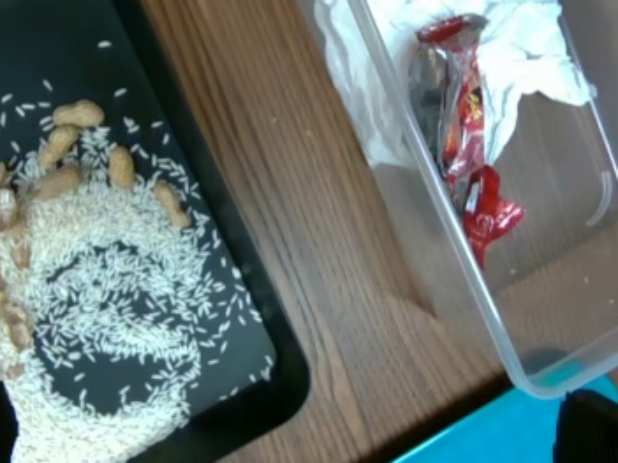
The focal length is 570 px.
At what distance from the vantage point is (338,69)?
32.7 cm

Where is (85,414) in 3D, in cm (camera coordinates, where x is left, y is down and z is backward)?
(12.2, 10.0, -31.0)

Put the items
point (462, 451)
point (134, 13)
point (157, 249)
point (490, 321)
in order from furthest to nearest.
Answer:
point (462, 451) → point (157, 249) → point (134, 13) → point (490, 321)

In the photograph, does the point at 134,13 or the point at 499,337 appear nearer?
the point at 499,337

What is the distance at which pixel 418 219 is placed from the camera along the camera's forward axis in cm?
32.8

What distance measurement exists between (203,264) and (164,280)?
0.023m

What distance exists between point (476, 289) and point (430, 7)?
0.161 m

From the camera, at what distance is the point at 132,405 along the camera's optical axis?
0.317 m

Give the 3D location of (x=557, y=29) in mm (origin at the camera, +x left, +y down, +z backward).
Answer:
(-149, -122, -342)

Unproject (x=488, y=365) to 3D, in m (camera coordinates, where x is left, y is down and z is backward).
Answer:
(-0.117, 0.087, -0.382)

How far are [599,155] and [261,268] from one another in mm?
245

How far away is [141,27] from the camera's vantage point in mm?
291

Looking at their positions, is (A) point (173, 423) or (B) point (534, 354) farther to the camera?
(B) point (534, 354)

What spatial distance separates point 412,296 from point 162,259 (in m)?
0.155

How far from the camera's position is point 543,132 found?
0.377 metres

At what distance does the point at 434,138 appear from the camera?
0.302m

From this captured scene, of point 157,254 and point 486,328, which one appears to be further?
point 157,254

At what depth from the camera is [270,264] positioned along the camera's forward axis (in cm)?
33.4

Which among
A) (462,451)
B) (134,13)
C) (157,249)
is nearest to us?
(134,13)

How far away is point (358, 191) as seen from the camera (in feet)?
1.133

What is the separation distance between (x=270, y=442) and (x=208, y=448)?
0.046 meters

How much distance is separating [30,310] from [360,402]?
0.199m

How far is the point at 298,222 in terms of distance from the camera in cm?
33.7
